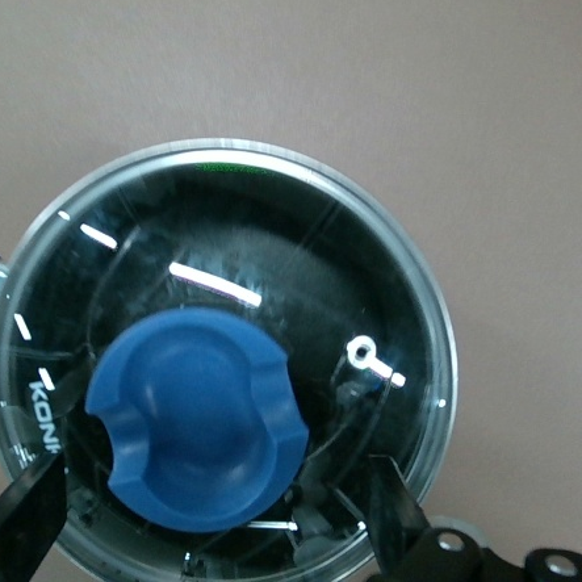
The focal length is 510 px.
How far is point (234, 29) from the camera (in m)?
0.269
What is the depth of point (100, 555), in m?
0.191
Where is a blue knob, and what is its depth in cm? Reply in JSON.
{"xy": [196, 419], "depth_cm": 15.0}
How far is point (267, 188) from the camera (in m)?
0.178
